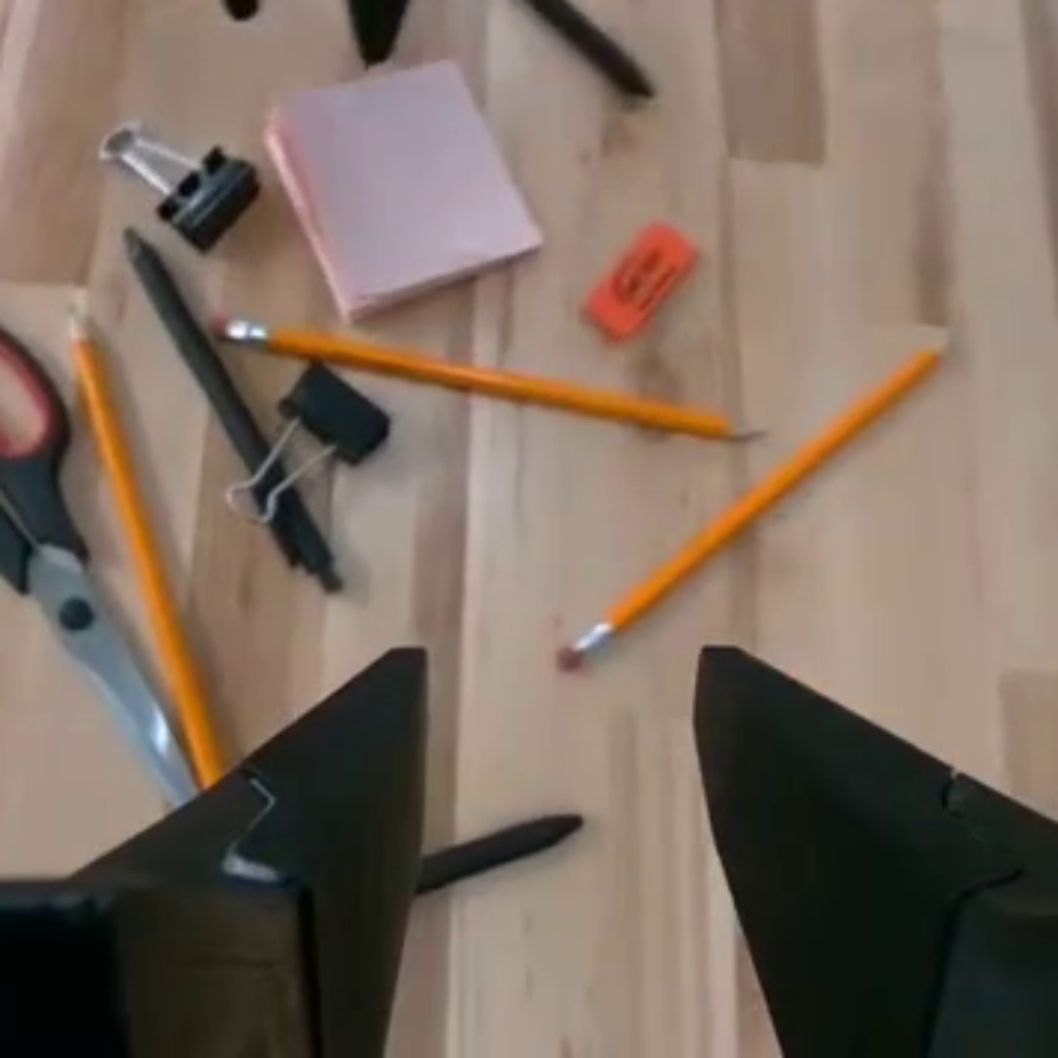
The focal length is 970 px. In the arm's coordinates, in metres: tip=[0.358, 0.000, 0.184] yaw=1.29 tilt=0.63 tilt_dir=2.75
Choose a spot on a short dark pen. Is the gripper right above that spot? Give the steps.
Short dark pen: at (488, 857)
Spot straight below the gripper: (478, 766)
Gap right in the image ≈ 0.003 m
Gap up in the image ≈ -0.027 m
Image right, in the arm's axes = (cos(yaw), sin(yaw)) = (cos(1.29), sin(1.29)) = (0.277, 0.961)
Image up, in the arm's axes = (-sin(yaw), cos(yaw)) = (-0.961, 0.277)
Move = gap right × image right + gap up × image up = 0.003 × (0.277, 0.961) + (-0.027) × (-0.961, 0.277) = (0.027, -0.005) m
New position = tip + move = (0.358, 0.000) + (0.027, -0.005) = (0.385, -0.005) m
Length of the move = √(0.027² + (-0.005)²) = 0.027 m
Lined up (within 0.02 m)? 0.027 ≥ 0.02, so no
